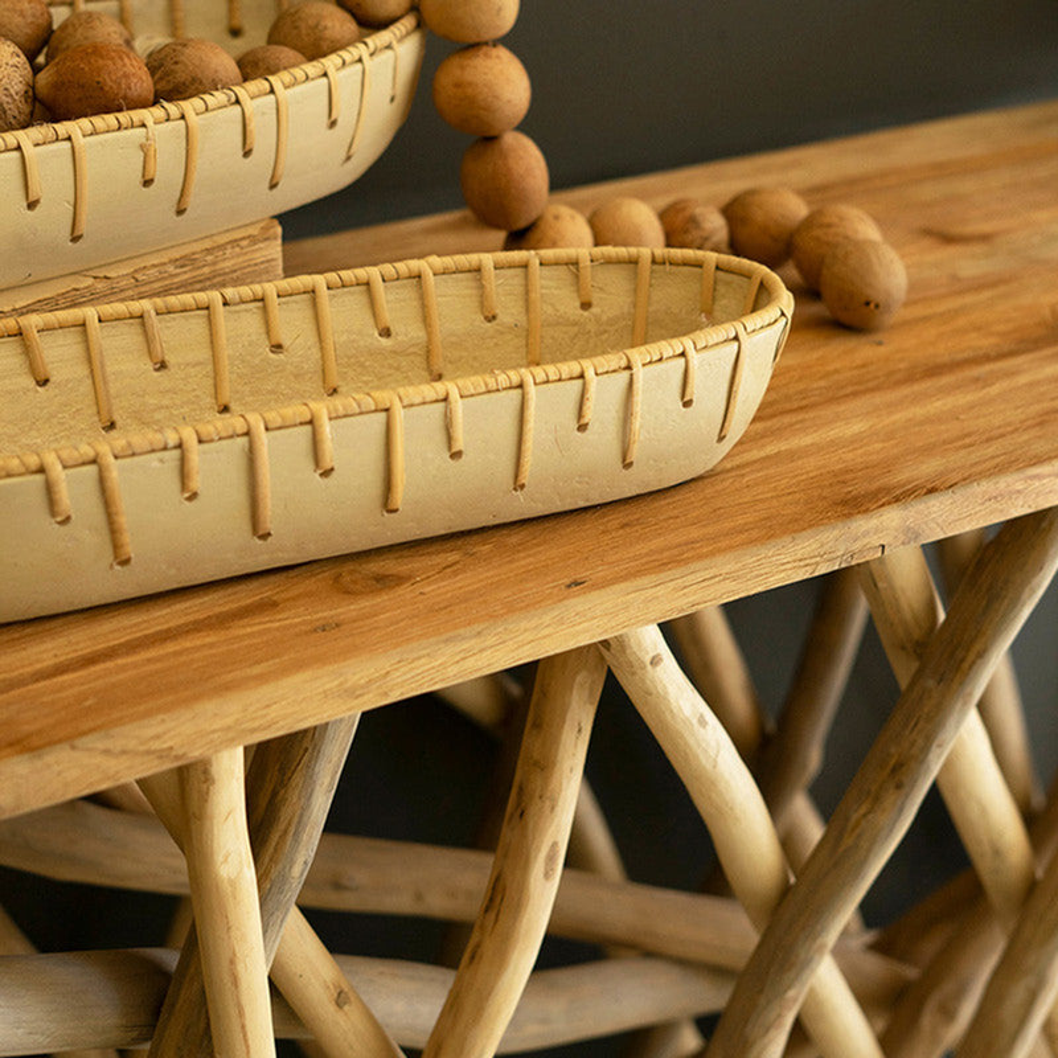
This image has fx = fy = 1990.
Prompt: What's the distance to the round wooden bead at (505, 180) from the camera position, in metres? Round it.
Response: 0.88 m

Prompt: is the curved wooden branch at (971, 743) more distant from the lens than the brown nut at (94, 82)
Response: yes

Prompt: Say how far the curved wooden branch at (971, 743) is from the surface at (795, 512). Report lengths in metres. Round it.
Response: 0.22 m

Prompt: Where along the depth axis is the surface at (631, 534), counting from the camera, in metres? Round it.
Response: 0.72 m

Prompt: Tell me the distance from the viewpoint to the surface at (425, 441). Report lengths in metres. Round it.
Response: 0.69 m

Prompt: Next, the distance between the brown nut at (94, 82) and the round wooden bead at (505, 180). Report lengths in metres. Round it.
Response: 0.19 m

